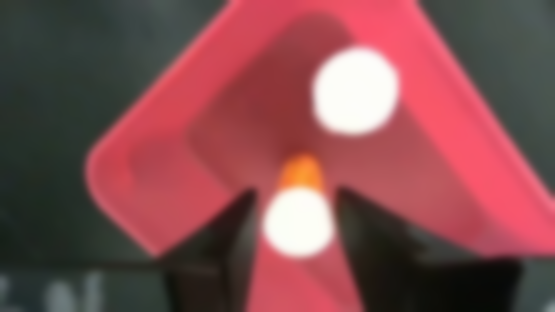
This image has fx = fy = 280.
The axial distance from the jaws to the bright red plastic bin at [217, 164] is 6.0cm.
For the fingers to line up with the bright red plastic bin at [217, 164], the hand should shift 4.6cm left.
